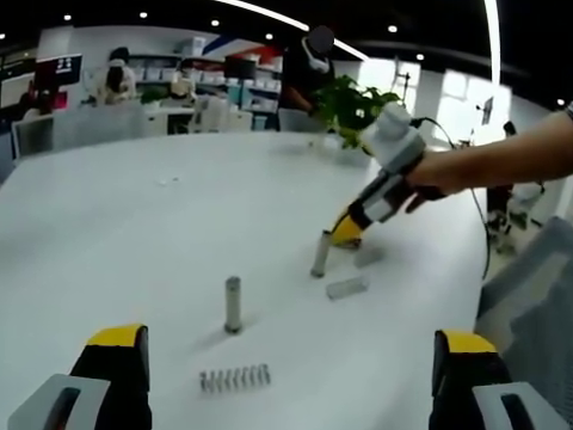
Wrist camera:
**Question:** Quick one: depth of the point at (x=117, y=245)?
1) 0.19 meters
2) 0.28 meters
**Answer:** 2

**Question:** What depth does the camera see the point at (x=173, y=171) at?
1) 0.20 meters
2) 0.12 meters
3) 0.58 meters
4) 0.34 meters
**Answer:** 3

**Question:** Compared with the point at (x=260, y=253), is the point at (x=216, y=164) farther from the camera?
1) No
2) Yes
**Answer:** 2

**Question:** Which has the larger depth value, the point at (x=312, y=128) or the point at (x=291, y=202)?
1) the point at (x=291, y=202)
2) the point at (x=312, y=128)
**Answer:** 2

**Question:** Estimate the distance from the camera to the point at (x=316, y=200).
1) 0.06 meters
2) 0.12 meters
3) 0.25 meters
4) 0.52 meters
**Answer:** 4

